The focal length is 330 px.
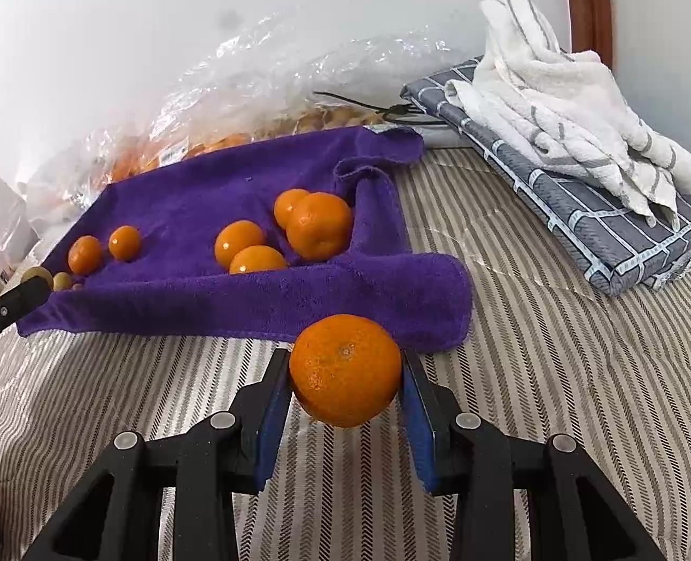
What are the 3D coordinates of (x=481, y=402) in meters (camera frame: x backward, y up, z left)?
(-0.129, -0.054, -0.060)

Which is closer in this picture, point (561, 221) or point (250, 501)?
point (250, 501)

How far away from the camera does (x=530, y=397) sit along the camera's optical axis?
12.6 centimetres

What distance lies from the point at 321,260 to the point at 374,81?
0.875 ft

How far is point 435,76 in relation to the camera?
12.22 inches

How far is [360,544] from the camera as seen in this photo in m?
0.095

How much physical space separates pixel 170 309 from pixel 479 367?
0.559 feet

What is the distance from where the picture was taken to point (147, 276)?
232 mm

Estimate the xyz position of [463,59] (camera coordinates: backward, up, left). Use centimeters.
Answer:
(-32.0, 27.2, -14.5)

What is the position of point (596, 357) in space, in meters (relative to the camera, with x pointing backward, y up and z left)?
(-0.128, -0.040, -0.127)

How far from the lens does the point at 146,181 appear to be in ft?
1.091

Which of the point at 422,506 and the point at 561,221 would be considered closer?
the point at 422,506

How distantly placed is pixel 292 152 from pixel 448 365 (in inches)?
9.90

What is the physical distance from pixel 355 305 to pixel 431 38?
0.328 m

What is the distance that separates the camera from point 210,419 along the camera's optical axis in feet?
0.246

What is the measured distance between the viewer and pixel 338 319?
11.5 cm

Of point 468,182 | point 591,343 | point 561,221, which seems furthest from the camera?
point 468,182

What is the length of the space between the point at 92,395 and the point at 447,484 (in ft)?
0.705

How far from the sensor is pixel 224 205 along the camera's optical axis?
289 mm

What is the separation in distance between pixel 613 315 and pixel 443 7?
0.429 meters

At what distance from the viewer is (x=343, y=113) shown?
0.362m

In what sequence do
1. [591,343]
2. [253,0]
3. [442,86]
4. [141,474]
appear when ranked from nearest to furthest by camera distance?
[141,474] → [591,343] → [442,86] → [253,0]

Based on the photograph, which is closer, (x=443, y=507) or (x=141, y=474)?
(x=141, y=474)
